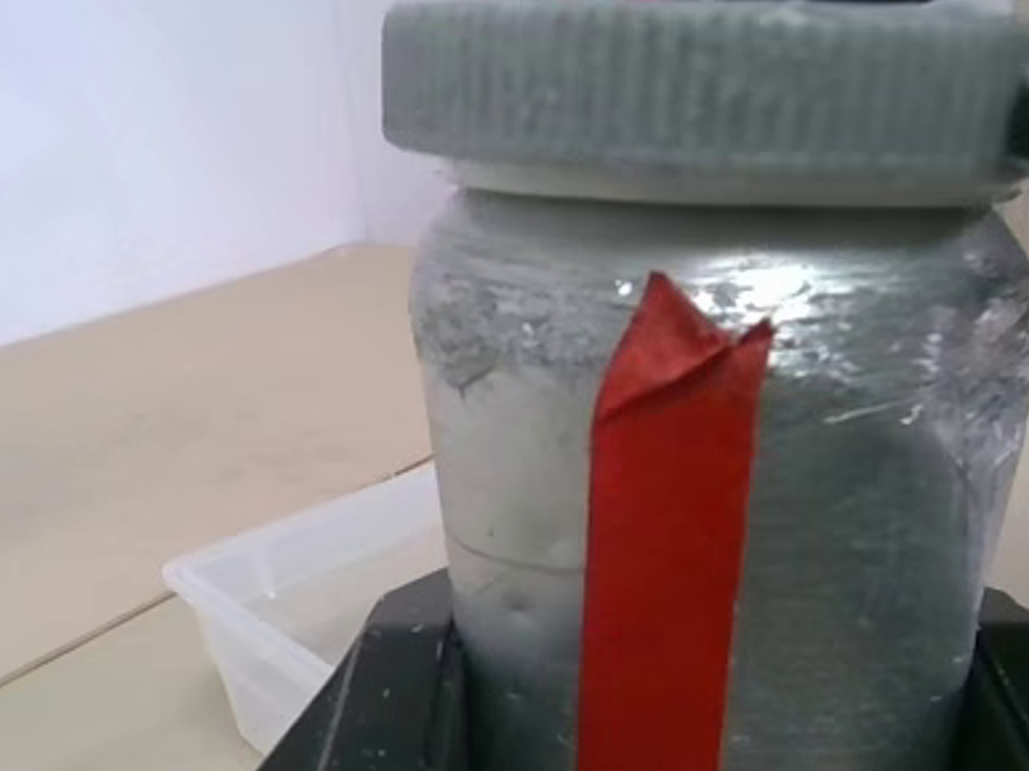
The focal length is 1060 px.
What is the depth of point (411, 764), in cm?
6.6
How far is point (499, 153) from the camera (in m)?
0.062
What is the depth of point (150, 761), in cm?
24.8
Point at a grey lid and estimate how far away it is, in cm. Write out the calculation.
Pixel: (569, 94)
Edge pixels: (386, 92), (1009, 106)
Size in the image = √((1009 - 386)² + (106 - 92)²) = 623 px
Physical size ≈ 3.7 cm
Distance = focal length × physical size / size in the image = 1060 × 3.7 / 623 = 6.3 cm
